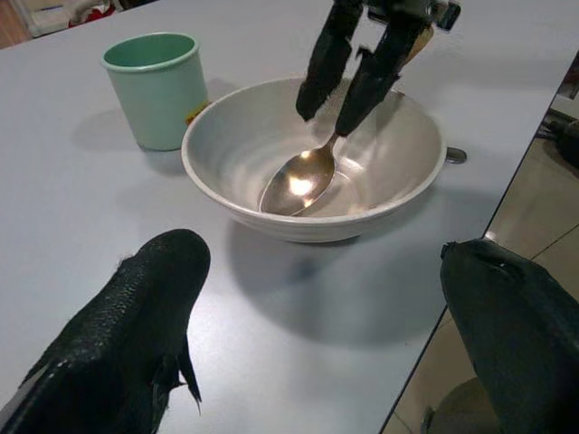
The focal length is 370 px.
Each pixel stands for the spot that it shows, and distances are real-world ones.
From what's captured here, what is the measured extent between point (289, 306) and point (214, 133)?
12.7 centimetres

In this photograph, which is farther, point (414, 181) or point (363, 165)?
point (363, 165)

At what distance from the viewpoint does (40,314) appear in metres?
0.227

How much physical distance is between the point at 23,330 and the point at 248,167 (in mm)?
175

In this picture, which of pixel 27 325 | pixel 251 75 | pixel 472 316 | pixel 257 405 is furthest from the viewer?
pixel 251 75

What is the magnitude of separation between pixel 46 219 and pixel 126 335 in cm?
27.4

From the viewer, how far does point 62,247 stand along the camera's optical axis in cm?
26.2

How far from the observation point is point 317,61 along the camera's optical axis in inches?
9.23

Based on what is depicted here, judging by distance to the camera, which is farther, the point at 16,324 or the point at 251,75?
the point at 251,75

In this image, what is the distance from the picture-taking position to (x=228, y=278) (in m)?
0.239

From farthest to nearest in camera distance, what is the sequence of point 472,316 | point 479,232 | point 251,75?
point 251,75 → point 479,232 → point 472,316

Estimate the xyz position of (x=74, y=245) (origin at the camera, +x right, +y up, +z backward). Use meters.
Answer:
(-0.158, -0.018, -0.263)

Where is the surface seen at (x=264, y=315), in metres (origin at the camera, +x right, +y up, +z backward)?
(-0.017, -0.057, -0.222)

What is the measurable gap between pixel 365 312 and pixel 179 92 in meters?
0.216

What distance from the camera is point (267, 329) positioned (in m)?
0.216

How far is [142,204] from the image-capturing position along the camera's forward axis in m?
0.290

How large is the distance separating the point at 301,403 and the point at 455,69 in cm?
40.9

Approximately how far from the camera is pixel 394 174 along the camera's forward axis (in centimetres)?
25.3

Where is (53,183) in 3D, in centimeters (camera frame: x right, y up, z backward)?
(-20.3, 3.2, -30.9)

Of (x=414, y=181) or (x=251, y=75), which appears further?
(x=251, y=75)

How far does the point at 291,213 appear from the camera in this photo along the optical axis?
0.257m

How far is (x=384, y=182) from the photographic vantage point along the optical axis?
10.22 inches
